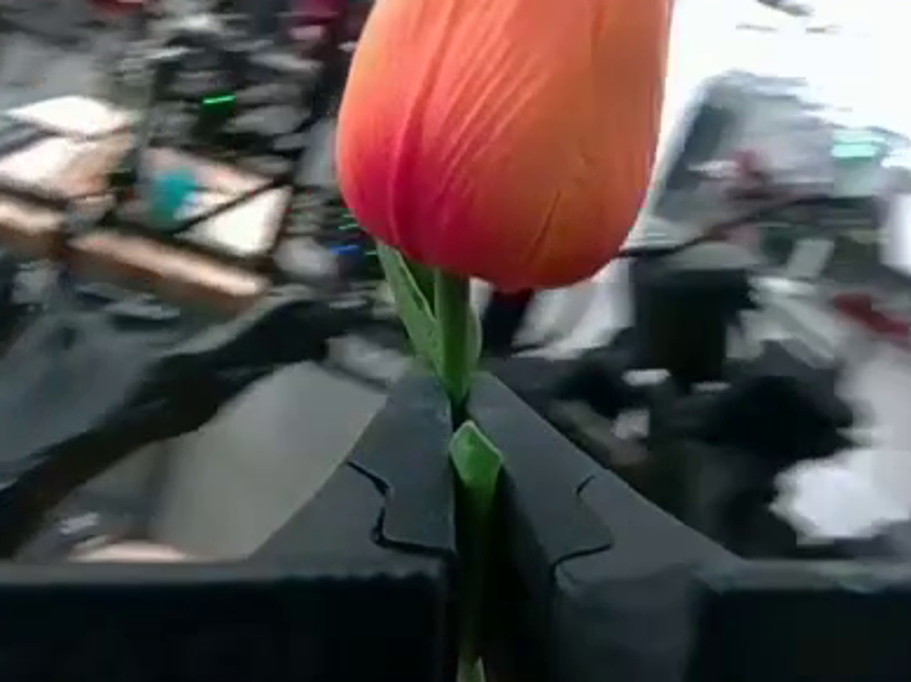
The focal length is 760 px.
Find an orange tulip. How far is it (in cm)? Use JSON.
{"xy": [508, 75], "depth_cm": 8.3}
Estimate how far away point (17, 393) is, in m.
2.129
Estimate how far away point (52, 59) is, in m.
5.168
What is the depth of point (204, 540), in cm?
211.5
